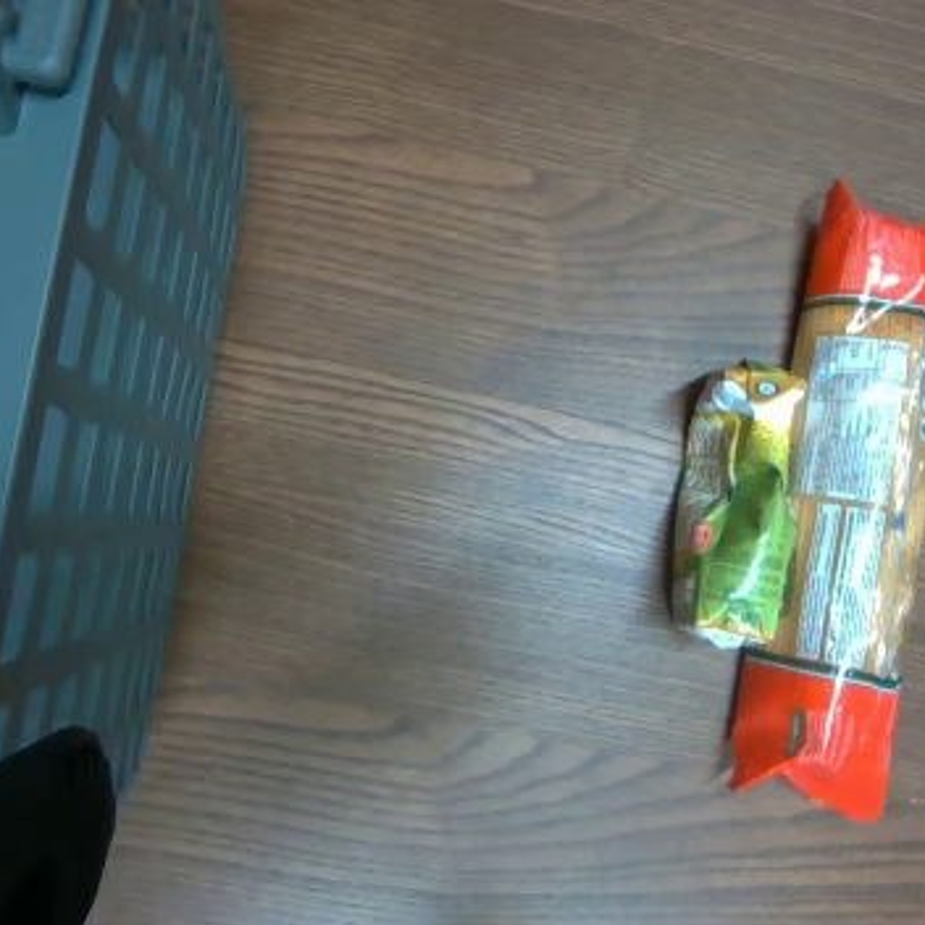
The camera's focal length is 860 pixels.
Does the end effector need a leftward or rightward shift to align with the grey plastic basket at pixel (x=30, y=103)?
a) left
b) right
a) left
how far till the fingertips are even with the grey plastic basket at pixel (x=30, y=103)
a) 2.5 inches
b) 1.2 inches
c) 5.2 inches
d) 0.6 inches
c) 5.2 inches
Is the grey plastic basket at pixel (x=30, y=103) higher or lower than the gripper's aim point in the wrist camera, and by what distance?
a) down: 2.5 inches
b) up: 2.5 inches
b) up: 2.5 inches
